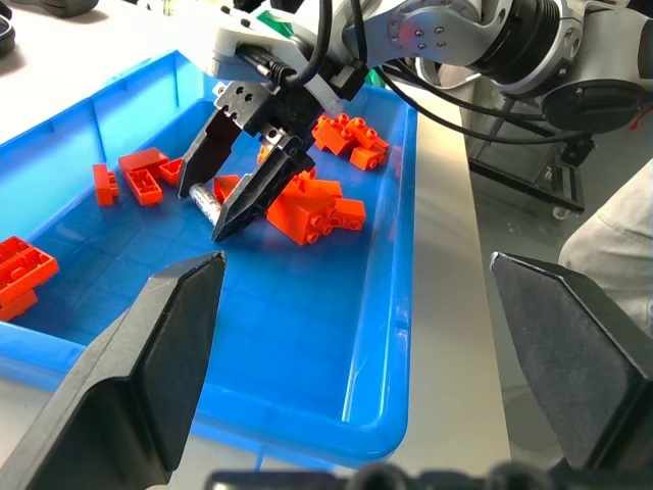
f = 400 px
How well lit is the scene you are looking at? Brightly lit, with some glare.
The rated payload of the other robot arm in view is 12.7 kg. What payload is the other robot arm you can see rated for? 12.7 kg
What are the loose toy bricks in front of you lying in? They are lying in a blue plastic tray on a light-coloured table.
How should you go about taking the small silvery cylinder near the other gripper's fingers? Wait until the other gripper is clear, then grasp the cylinder gently across its sides so it doesn't roll away.
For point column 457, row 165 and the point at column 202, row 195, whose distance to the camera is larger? point column 457, row 165
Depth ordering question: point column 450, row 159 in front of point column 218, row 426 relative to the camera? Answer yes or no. No
